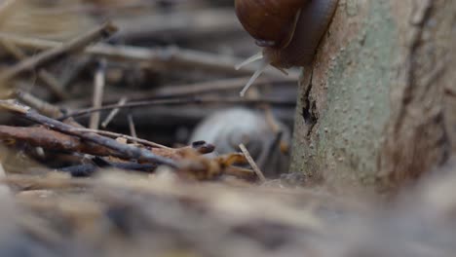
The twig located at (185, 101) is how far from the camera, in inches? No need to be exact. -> Approx. 10 inches.
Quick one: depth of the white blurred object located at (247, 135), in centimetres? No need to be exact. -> Approx. 28 centimetres.
